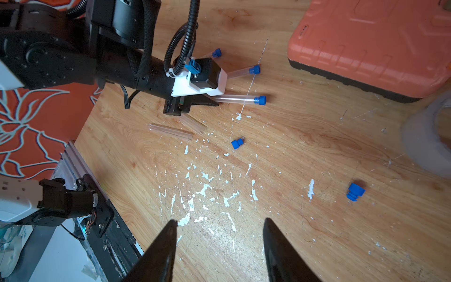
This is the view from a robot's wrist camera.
Which way should the blue stopper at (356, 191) slide to reach the farther side edge of the photo, left or right? left
Suppose something hits the bare tube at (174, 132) on the side next to the blue stopper. Does the bare tube move right or left in the image? left
If a printer prints this photo starting from its top edge, which of the blue stopper or the bare tube gets printed first? the bare tube
If fog creeps into the image from the bottom edge, which of the bare tube or the blue stopper is swallowed first? the blue stopper
Sorting objects by depth in ascending order, with depth measured from the camera, which comes first, the bare tube or the blue stopper? the blue stopper
